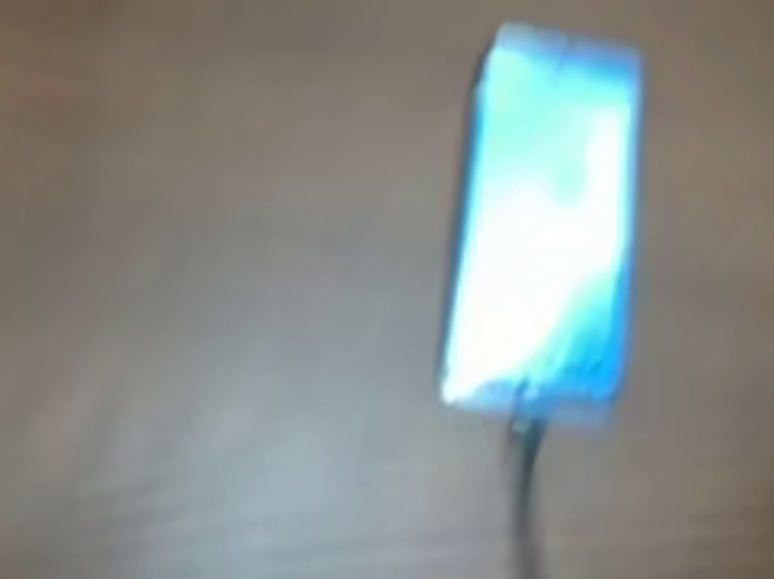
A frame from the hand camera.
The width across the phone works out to 7.8 centimeters.
